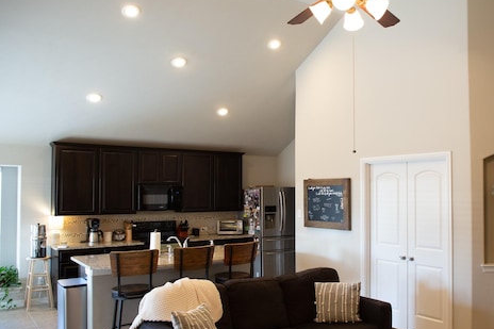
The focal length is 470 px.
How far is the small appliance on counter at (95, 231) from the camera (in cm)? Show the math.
Opposite edges: (94, 217), (94, 243)
True span ~ 39.3 cm
Span in pixels = 243 - 217 = 26 px
Distance from the camera = focal length * true span / span in pixels = 470 * 39.3 / 26 = 710.4 cm
